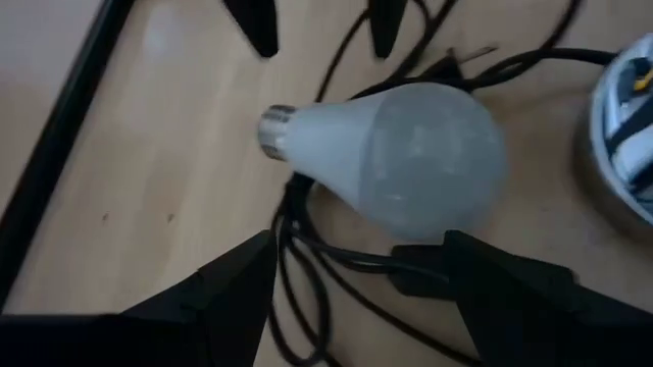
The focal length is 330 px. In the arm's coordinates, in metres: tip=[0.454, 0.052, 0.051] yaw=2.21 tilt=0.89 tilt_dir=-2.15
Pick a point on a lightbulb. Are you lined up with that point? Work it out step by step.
Lightbulb: pixel (400, 148)
Going straight down, the gripper lands at: (390, 269)
Error right in the picture ≈ 0.016 m
Error up in the picture ≈ 0.034 m
Picture right, in the arm's axes = (cos(yaw), sin(yaw)) = (cos(2.21), sin(2.21)) = (-0.597, 0.803)
Picture up, in the arm's axes = (-sin(yaw), cos(yaw)) = (-0.803, -0.597)
Move = error right * picture right + error up * picture up = 0.016 * (-0.597, 0.803) + 0.034 * (-0.803, -0.597) = (-0.037, -0.007) m
New position = tip + move = (0.454, 0.052) + (-0.037, -0.007) = (0.417, 0.045) m
Length of the move = sqrt((-0.037)^2 + (-0.007)^2) = 0.038 m
Lined up (within 0.02 m)? 0.038 >= 0.02, so no
